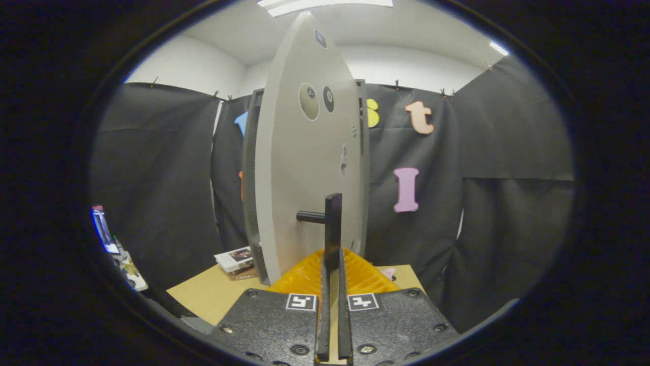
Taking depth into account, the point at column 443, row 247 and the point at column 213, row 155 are 1887 mm apart.
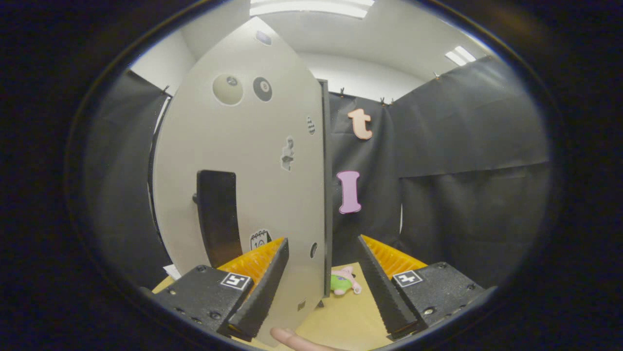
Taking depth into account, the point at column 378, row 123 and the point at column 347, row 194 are 682 mm apart.
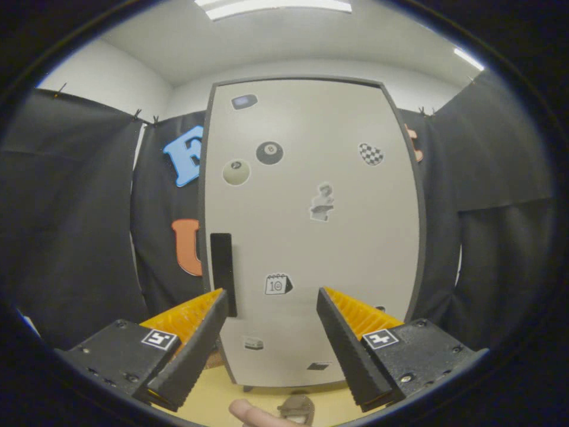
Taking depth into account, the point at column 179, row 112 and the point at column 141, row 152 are 1014 mm apart.
